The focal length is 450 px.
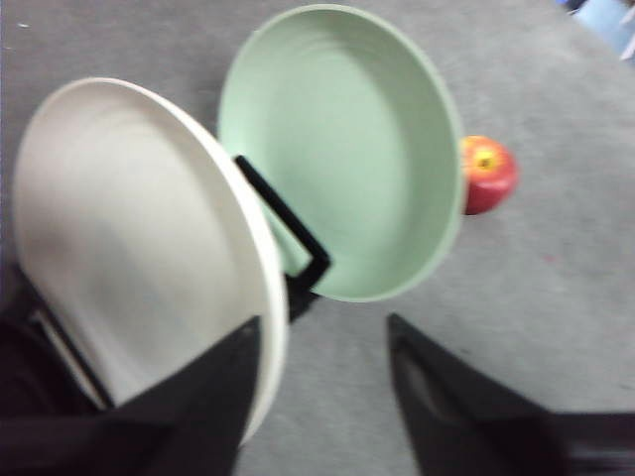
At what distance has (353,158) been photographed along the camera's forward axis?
0.315 m

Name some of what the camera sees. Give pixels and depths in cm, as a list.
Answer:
- pale green plate [343, 149]: 31.8 cm
- apple [488, 175]: 42.7 cm

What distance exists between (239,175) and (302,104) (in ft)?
0.459

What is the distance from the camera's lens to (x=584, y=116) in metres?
0.619

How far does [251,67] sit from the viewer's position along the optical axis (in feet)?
1.041

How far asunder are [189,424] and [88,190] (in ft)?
0.731

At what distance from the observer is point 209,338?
24.3 centimetres

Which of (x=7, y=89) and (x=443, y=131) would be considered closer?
(x=443, y=131)

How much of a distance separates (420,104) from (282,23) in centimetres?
10.5

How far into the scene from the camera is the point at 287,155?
1.129ft

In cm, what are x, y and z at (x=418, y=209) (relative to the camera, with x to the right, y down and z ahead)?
(5.9, -1.8, 28.5)

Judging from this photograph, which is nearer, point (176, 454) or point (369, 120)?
point (176, 454)

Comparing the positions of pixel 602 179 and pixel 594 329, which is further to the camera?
pixel 602 179

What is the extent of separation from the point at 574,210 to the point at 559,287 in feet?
0.372

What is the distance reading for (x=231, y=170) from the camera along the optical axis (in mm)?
200

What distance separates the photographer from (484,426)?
7.5 cm

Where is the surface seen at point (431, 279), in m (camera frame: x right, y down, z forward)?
(0.100, 0.038, 0.424)

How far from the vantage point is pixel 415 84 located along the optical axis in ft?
0.902
